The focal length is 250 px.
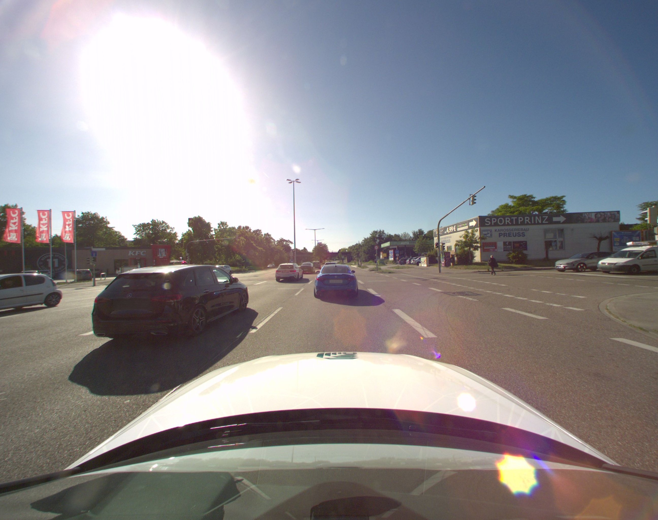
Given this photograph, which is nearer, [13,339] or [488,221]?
[13,339]

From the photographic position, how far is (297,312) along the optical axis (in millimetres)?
7461

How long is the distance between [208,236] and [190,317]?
164 ft

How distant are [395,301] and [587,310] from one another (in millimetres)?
5322

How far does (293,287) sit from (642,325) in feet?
43.8

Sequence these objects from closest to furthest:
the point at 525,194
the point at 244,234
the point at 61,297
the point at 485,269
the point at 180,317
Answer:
the point at 180,317 → the point at 61,297 → the point at 485,269 → the point at 525,194 → the point at 244,234

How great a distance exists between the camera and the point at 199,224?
47.9 metres

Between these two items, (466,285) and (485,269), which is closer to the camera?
(466,285)

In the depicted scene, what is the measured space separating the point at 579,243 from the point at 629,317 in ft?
119

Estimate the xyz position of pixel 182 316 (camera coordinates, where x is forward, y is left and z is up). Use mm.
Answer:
(4738, 2899, -1106)

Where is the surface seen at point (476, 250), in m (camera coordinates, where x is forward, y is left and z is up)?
(33.40, -19.42, 1.12)

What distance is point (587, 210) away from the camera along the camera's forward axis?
3215 centimetres

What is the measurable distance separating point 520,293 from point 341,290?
7.67 meters

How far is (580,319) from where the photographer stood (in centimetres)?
598

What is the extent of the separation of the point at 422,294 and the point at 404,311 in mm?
4234

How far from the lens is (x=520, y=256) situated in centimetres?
2881

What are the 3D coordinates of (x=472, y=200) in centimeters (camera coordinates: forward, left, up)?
(2021, -1140, 469)

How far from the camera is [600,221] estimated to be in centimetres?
3219

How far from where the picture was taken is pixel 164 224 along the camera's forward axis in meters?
75.9

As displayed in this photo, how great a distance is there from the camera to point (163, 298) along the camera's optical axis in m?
4.28

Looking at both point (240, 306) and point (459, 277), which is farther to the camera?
point (459, 277)

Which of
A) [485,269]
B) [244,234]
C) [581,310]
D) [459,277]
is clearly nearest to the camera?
[581,310]

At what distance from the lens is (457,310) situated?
7300 mm
